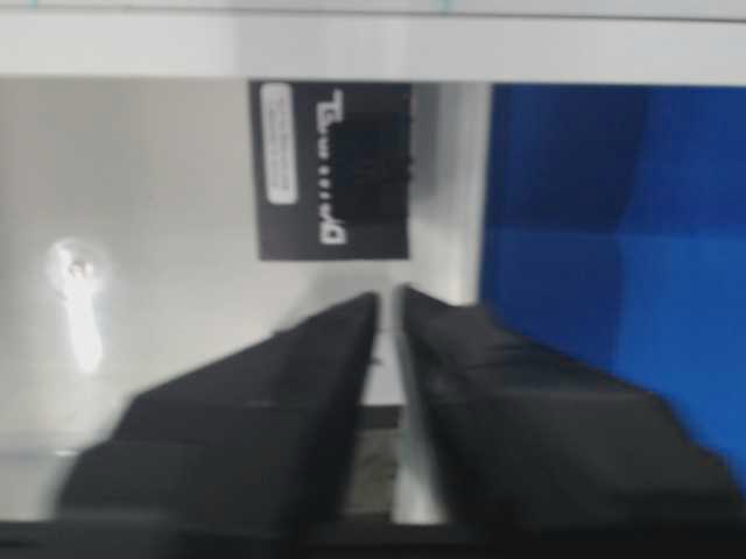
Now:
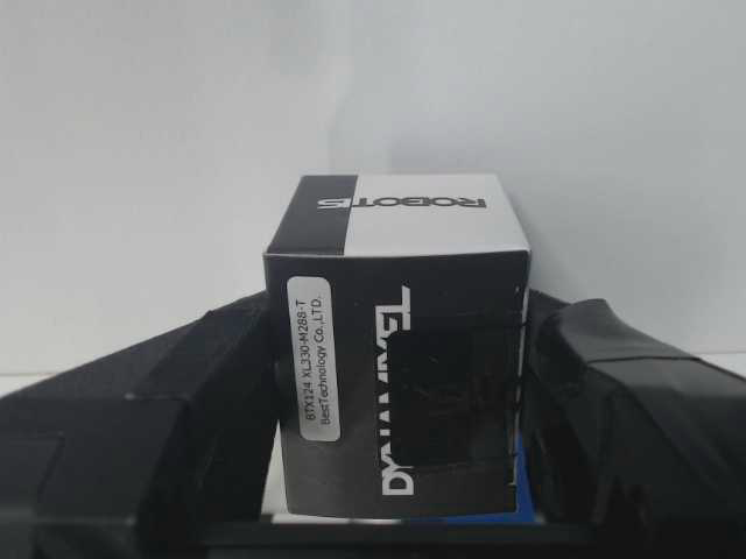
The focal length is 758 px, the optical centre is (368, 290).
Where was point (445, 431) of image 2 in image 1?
moved
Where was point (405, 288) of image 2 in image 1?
moved
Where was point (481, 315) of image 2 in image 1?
moved
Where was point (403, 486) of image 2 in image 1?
moved
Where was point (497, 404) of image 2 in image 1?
moved
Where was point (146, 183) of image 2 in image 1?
out of view
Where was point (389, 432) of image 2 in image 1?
moved
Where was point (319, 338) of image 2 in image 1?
moved
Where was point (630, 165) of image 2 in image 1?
out of view
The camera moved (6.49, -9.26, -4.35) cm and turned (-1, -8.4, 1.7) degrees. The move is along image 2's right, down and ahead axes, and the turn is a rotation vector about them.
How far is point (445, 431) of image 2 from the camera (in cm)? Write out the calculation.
Match in image 1: it moved, so can't triangulate
Estimated depth ≈ 14.2 cm
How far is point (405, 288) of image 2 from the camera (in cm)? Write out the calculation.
Match in image 1: it moved, so can't triangulate
Estimated depth ≈ 12.9 cm
